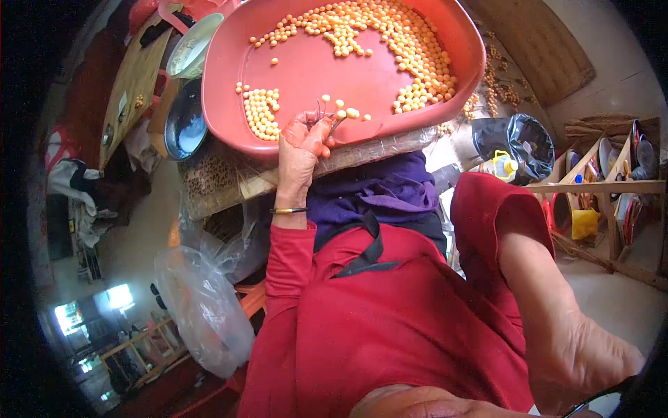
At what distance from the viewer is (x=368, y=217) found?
14.86 inches

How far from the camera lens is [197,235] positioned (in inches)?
26.52

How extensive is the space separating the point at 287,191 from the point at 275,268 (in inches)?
5.11

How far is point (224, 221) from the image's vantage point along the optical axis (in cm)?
69.3

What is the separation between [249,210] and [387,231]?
0.45 m

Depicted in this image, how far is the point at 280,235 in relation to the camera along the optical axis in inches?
12.06

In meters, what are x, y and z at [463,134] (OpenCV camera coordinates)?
(0.459, -0.316, 0.785)

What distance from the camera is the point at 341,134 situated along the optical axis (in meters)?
0.34

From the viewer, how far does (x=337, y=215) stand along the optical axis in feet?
1.50

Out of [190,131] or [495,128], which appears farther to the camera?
[495,128]

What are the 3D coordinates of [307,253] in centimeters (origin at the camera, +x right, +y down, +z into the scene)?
(-7.7, 7.2, 34.1)

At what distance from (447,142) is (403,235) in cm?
60.0

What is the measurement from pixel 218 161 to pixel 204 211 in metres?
0.13

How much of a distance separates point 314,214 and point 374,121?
0.799ft

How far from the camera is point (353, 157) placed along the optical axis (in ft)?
1.19

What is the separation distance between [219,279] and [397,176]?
0.61 meters

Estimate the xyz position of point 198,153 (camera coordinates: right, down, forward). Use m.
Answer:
(-0.369, -0.132, 0.392)

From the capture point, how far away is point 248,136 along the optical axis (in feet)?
1.16

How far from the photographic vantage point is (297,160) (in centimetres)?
26.9
